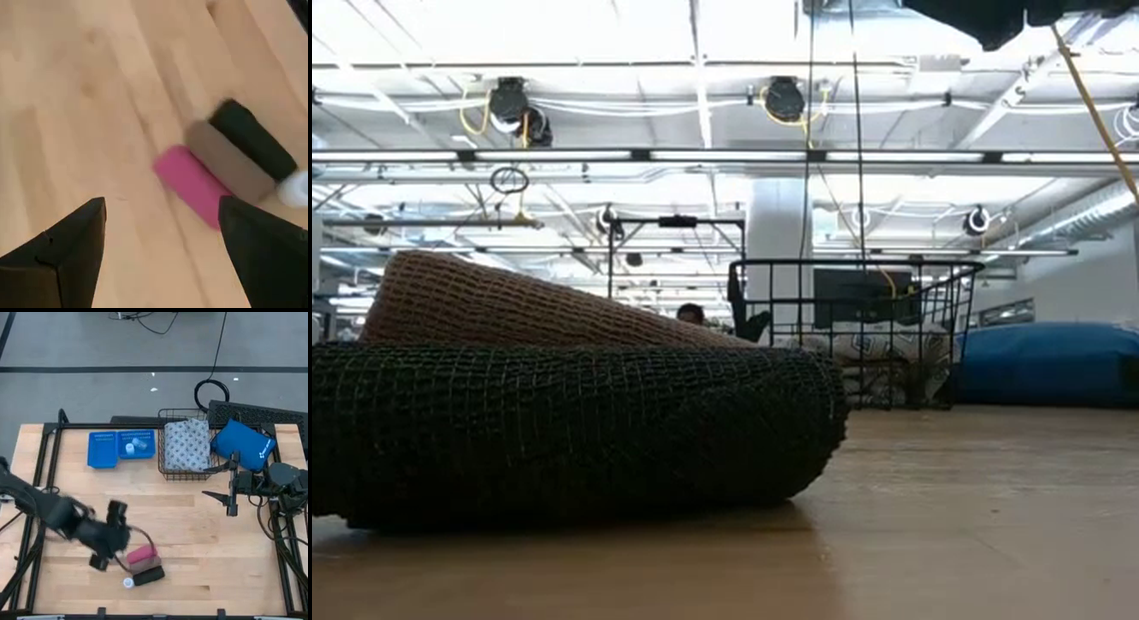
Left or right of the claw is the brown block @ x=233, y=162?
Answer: Right
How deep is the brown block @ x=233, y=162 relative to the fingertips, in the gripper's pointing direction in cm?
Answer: 16.9 centimetres
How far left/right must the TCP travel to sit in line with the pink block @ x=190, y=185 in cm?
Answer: 4.8 centimetres to the right
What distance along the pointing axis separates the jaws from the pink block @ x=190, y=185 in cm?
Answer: 17.7 centimetres
